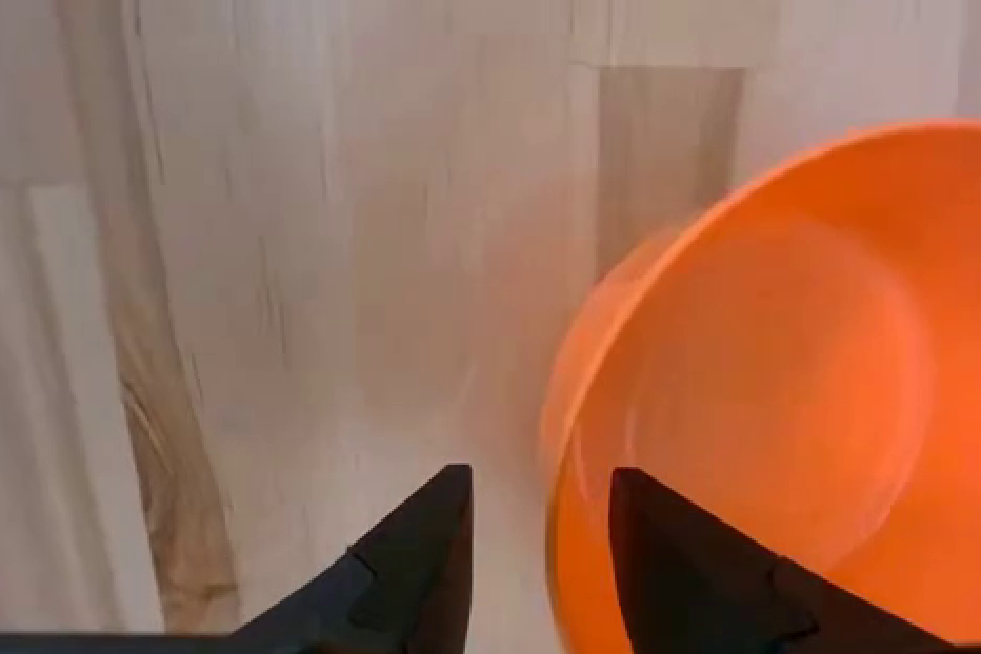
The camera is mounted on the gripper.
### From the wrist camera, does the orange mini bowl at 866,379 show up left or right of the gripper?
right

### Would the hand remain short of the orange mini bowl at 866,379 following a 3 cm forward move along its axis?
yes

